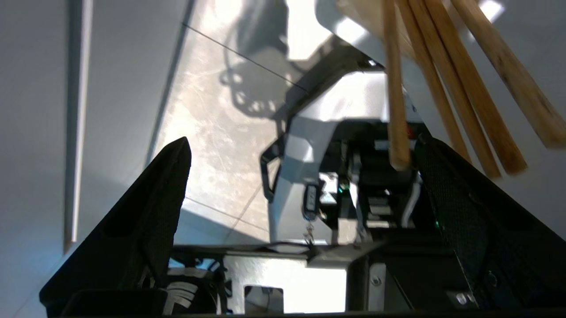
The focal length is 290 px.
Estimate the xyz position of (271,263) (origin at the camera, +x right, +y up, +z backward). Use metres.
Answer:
(-0.012, -0.132, -0.376)

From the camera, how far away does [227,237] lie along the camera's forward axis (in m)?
1.21

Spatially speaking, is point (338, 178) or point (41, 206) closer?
point (41, 206)

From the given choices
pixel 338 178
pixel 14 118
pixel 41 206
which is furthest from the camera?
pixel 338 178

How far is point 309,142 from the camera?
0.61 metres

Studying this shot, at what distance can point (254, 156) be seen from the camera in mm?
952

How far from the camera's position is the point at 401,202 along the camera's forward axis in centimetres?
65.0

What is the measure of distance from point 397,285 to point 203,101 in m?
0.73

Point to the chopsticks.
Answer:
(435, 88)

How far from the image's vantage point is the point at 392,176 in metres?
0.61

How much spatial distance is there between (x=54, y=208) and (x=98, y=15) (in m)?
0.31

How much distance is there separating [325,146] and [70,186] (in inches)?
18.31

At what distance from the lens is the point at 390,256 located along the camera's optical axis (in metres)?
0.36

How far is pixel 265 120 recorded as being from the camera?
870 mm

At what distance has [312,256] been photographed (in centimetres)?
36.8

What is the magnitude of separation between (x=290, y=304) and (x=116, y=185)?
1.896ft

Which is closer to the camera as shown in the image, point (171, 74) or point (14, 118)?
point (14, 118)

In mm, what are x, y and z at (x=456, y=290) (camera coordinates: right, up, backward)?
(194, -140, -313)
